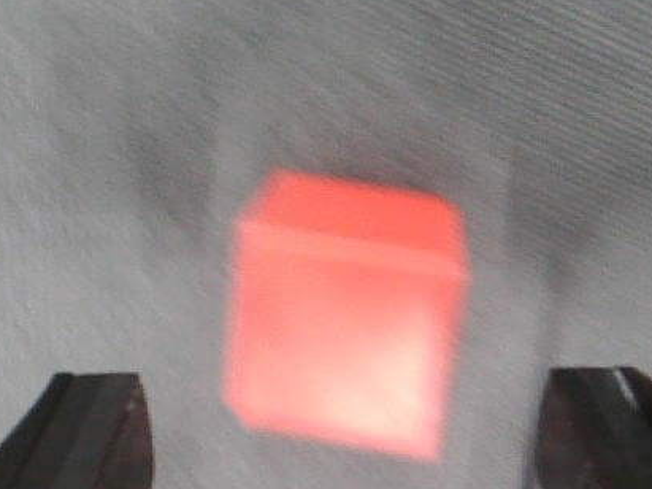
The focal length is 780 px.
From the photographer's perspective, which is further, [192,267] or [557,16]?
[192,267]

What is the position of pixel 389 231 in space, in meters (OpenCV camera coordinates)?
(0.010, -0.002, 0.129)

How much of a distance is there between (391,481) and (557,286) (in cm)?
5.5

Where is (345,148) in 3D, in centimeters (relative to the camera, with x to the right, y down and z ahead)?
(0.4, -1.8, 14.8)

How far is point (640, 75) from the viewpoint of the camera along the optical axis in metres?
0.136

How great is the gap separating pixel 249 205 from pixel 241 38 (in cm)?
3.2

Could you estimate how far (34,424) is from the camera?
0.105 m

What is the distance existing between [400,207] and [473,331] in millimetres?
32

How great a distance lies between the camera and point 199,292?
0.527 ft

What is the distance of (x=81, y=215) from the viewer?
0.159 metres

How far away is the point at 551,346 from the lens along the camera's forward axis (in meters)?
0.153

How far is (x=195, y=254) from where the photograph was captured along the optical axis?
15.8 cm

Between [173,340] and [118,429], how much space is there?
0.061 metres

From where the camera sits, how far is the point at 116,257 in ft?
0.529

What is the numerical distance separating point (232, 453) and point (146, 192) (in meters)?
0.059

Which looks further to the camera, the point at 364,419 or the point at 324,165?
the point at 324,165

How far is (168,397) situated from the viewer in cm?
16.9

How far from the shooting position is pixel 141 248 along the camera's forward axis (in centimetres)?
16.0

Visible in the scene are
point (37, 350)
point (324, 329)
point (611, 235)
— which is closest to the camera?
point (324, 329)

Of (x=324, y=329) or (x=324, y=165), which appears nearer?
(x=324, y=329)

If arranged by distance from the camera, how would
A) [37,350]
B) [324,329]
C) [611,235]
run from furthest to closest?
[37,350] > [611,235] > [324,329]

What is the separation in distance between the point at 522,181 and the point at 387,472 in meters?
0.067

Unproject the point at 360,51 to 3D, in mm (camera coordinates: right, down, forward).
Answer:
(6, -35, 141)
